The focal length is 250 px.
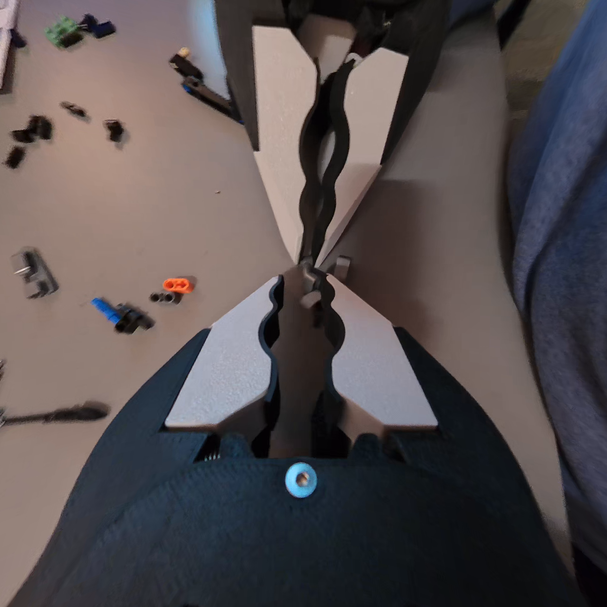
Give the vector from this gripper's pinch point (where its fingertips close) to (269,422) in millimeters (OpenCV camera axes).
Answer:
(-10, 51, -76)

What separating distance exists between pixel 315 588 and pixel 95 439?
0.557 ft

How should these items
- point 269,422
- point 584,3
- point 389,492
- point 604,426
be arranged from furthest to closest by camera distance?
point 584,3 → point 604,426 → point 269,422 → point 389,492

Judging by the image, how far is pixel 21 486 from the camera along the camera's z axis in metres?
0.144

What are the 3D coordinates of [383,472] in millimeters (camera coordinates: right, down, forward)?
(16, 33, 50)

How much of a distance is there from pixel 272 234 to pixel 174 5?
0.215m

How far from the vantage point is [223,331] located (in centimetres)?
9.3

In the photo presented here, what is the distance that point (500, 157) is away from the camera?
0.592 feet

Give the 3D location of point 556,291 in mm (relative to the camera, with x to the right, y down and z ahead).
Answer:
(139, -7, 140)

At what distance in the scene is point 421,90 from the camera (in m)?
0.114

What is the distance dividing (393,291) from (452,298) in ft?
0.123

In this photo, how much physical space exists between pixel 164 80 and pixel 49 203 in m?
0.123

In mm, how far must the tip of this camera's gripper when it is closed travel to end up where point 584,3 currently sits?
2139

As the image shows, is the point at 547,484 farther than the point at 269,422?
Yes

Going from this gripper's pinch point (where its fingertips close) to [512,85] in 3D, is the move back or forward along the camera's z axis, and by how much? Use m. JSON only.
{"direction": "forward", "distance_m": 0.938}

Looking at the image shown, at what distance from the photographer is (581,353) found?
0.133 m

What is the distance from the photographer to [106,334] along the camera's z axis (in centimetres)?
15.9

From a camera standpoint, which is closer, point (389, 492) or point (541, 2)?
point (389, 492)

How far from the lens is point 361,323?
0.315ft

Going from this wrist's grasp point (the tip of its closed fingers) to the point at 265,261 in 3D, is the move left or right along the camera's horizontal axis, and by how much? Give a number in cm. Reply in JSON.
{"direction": "left", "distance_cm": 2.5}

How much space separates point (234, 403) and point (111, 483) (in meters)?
0.028

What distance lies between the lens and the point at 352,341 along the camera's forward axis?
0.287 feet

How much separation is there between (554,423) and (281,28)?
0.780 feet

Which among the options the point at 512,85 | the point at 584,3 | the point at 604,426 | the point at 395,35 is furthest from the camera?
the point at 584,3

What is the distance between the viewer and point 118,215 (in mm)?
174

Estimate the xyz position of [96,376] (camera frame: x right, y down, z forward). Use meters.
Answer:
(-0.126, 0.044, 0.155)

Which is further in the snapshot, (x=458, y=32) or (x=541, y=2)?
(x=541, y=2)
